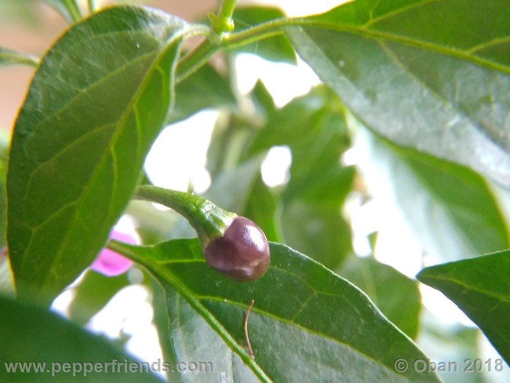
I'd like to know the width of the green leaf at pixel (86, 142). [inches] 0.6 inches
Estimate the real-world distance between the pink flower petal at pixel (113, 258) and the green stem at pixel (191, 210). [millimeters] 30 millimeters
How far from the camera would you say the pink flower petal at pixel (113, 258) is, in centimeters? 11.7 centimeters
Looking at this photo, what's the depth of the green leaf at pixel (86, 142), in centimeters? 8.9 centimeters
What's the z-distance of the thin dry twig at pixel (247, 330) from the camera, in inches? 3.9 inches
